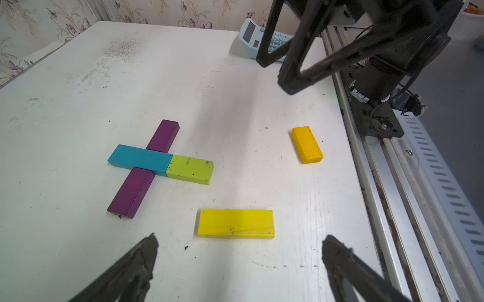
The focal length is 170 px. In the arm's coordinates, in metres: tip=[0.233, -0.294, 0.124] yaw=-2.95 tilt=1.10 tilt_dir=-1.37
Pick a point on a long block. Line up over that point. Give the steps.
Long block: pixel (187, 169)
Going straight down, the gripper lands at: (240, 262)
Offset right in the picture ≈ -0.075 m
Offset up in the picture ≈ 0.104 m
Picture right, in the arm's axes = (cos(yaw), sin(yaw)) = (cos(-2.95), sin(-2.95)) = (-0.982, -0.190)
Picture up, in the arm's axes = (-sin(yaw), cos(yaw)) = (0.190, -0.982)
Move = offset right × picture right + offset up × picture up = -0.075 × (-0.982, -0.190) + 0.104 × (0.190, -0.982) = (0.093, -0.088) m
New position = tip + move = (0.233, -0.294) + (0.093, -0.088) = (0.326, -0.382) m
Distance to move = √(0.093² + (-0.088)²) = 0.128 m
Lined up before the move (within 0.02 m)? 0.128 ≥ 0.02, so no
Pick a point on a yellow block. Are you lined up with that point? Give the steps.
Yellow block: pixel (225, 223)
Going straight down, the gripper lands at: (240, 262)
Offset right in the picture ≈ -0.017 m
Offset up in the picture ≈ 0.036 m
Picture right, in the arm's axes = (cos(yaw), sin(yaw)) = (cos(-2.95), sin(-2.95)) = (-0.982, -0.190)
Picture up, in the arm's axes = (-sin(yaw), cos(yaw)) = (0.190, -0.982)
Move = offset right × picture right + offset up × picture up = -0.017 × (-0.982, -0.190) + 0.036 × (0.190, -0.982) = (0.024, -0.032) m
New position = tip + move = (0.233, -0.294) + (0.024, -0.032) = (0.257, -0.326) m
Distance to move = √(0.024² + (-0.032)²) = 0.040 m
Lined up (within 0.02 m)? 0.040 ≥ 0.02, so no
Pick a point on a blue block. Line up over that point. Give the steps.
Blue block: pixel (128, 157)
Going straight down, the gripper lands at: (240, 262)
Offset right in the picture ≈ -0.163 m
Offset up in the picture ≈ 0.120 m
Picture right, in the arm's axes = (cos(yaw), sin(yaw)) = (cos(-2.95), sin(-2.95)) = (-0.982, -0.190)
Picture up, in the arm's axes = (-sin(yaw), cos(yaw)) = (0.190, -0.982)
Move = offset right × picture right + offset up × picture up = -0.163 × (-0.982, -0.190) + 0.120 × (0.190, -0.982) = (0.183, -0.087) m
New position = tip + move = (0.233, -0.294) + (0.183, -0.087) = (0.416, -0.381) m
Distance to move = √(0.183² + (-0.087)²) = 0.203 m
Lined up before the move (within 0.02 m)? 0.203 ≥ 0.02, so no
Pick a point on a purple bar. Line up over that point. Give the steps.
Purple bar: pixel (162, 141)
Going straight down, the gripper lands at: (240, 262)
Offset right in the picture ≈ -0.123 m
Offset up in the picture ≈ 0.151 m
Picture right, in the arm's axes = (cos(yaw), sin(yaw)) = (cos(-2.95), sin(-2.95)) = (-0.982, -0.190)
Picture up, in the arm's axes = (-sin(yaw), cos(yaw)) = (0.190, -0.982)
Move = offset right × picture right + offset up × picture up = -0.123 × (-0.982, -0.190) + 0.151 × (0.190, -0.982) = (0.149, -0.125) m
New position = tip + move = (0.233, -0.294) + (0.149, -0.125) = (0.382, -0.419) m
Distance to move = √(0.149² + (-0.125)²) = 0.194 m
Lined up before the move (within 0.02 m)? 0.194 ≥ 0.02, so no
